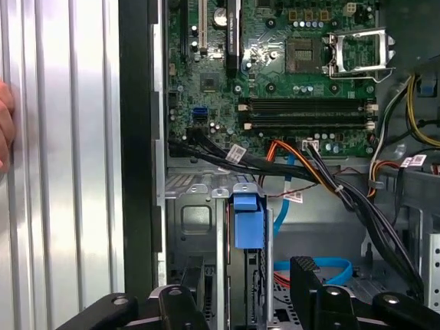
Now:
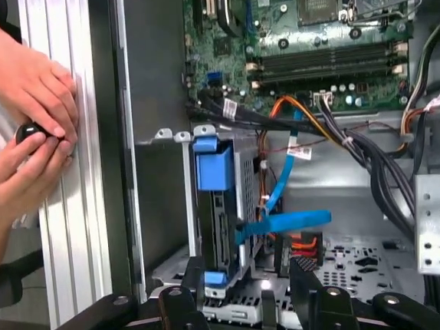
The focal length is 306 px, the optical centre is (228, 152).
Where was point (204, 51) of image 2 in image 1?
[188, 84]
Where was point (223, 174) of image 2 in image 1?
[261, 233]
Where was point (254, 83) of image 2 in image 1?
[247, 125]
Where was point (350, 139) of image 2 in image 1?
[341, 187]
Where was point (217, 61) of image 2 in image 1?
[203, 96]
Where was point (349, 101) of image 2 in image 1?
[328, 148]
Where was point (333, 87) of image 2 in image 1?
[317, 134]
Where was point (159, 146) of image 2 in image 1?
hidden
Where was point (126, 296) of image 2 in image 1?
on the gripper
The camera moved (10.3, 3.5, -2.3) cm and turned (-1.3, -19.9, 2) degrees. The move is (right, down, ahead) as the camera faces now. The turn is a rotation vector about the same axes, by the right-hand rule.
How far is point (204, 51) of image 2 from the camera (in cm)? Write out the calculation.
Match in image 1: (188, 84)
Lens distortion: small
Without the rotation = (188, 84) rotated by (1.3, 19.9, -2) degrees = (293, 75)
Shift in x = 293 − 204 = 89 px
Pixels from centre = 293 − 228 = 65 px
Depth = (focal length × move right − pixels from centre × move ahead) / shift = (306 × 10.3 − 65 × (-2.3)) / 89 = (3151.8 − (-149.5)) / 89 = 3301.3 / 89 = 37.1 cm
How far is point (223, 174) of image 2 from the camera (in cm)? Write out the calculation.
Match in image 1: (261, 233)
Lens distortion: small
Without the rotation = (261, 233) rotated by (1.3, 19.9, -2) degrees = (380, 231)
Shift in x = 380 − 223 = 157 px
Pixels from centre = 380 − 228 = 152 px
Depth = (focal length × move right − pixels from centre × move ahead) / shift = (306 × 10.3 − 152 × (-2.3)) / 157 = (3151.8 − (-349.6)) / 157 = 3501.4 / 157 = 22.3 cm
